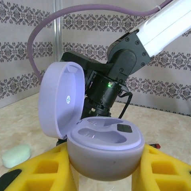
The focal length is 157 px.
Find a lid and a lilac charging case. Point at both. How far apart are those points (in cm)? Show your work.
Lid: at (61, 100), depth ≈ 9.2 cm
Lilac charging case: at (104, 149), depth ≈ 6.5 cm
Offset across the image ≈ 3.2 cm
Depth offset = 9.2 - 6.5 = 2.7 cm
Straight-line distance = sqrt(offset across the image^2 + depth offset^2) = sqrt(3.2^2 + 2.7^2) = 4.2 cm
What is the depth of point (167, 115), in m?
0.62
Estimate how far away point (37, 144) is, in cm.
41.3
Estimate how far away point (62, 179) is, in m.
0.06
